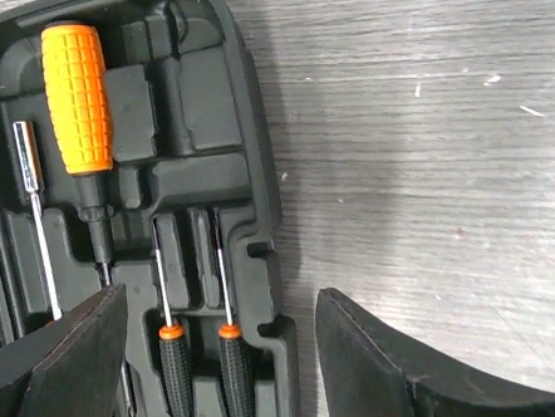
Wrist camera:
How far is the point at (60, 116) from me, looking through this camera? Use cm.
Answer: About 20.4 centimetres.
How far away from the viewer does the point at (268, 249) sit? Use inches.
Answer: About 7.9 inches.
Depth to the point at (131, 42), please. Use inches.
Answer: About 8.4 inches.
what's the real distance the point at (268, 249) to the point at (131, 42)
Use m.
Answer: About 0.108 metres.
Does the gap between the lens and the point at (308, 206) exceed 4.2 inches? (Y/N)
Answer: Y.
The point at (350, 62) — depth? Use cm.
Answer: About 20.3 centimetres.
